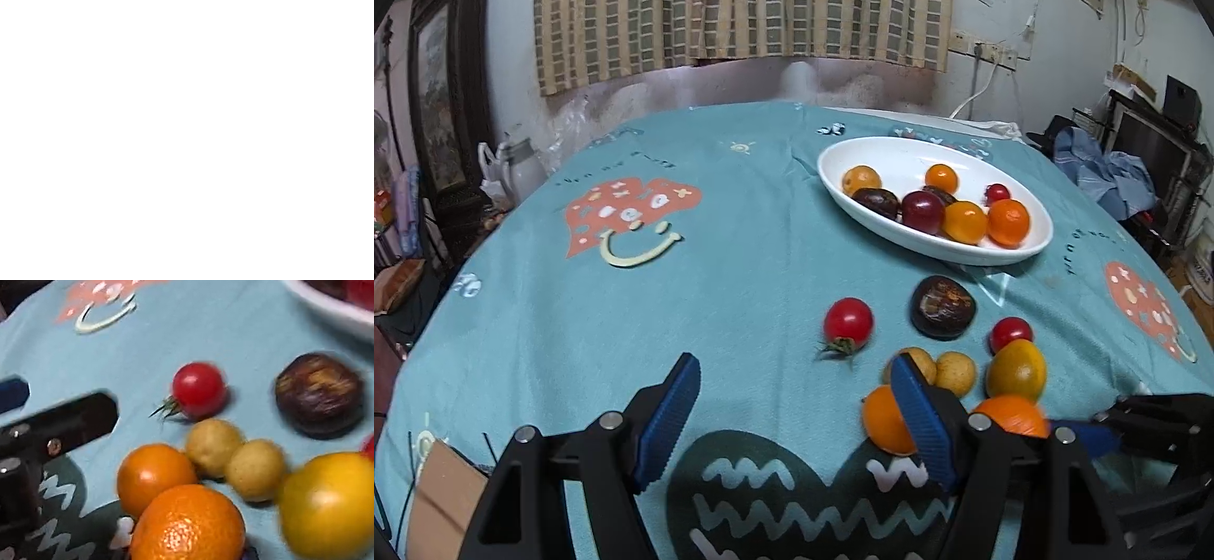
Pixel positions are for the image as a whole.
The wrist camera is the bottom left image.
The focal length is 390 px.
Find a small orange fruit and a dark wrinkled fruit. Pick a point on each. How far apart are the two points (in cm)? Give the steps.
Small orange fruit: pixel (153, 476), depth ≈ 15.7 cm
Dark wrinkled fruit: pixel (320, 394), depth ≈ 16.6 cm
Gap across the image ≈ 8.2 cm
Depth gap = 16.6 - 15.7 = 0.9 cm
Total distance = sqrt(gap across the image^2 + depth gap^2) = sqrt(8.2^2 + 0.9^2) = 8.2 cm
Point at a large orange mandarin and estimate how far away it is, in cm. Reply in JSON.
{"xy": [187, 552], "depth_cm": 10.9}
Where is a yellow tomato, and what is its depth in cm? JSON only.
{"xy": [333, 508], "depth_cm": 11.9}
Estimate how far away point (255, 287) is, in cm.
28.4
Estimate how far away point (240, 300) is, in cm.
27.9
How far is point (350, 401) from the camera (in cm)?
15.9
